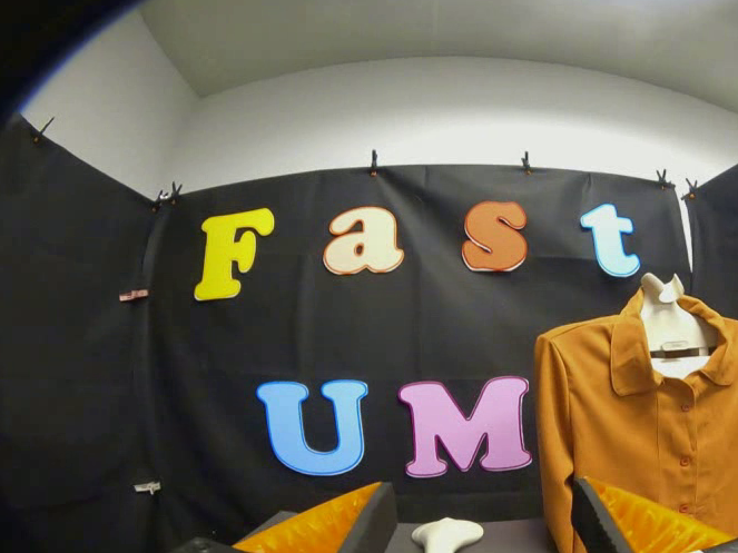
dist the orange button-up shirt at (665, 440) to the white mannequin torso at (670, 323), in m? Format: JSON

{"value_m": 0.210}

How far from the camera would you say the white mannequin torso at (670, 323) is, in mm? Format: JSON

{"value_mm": 406}

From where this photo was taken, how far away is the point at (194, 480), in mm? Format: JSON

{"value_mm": 938}

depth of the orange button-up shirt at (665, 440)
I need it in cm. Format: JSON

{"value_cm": 33.3}

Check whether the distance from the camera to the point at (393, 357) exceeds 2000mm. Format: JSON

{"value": false}

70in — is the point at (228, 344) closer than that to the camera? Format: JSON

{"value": true}

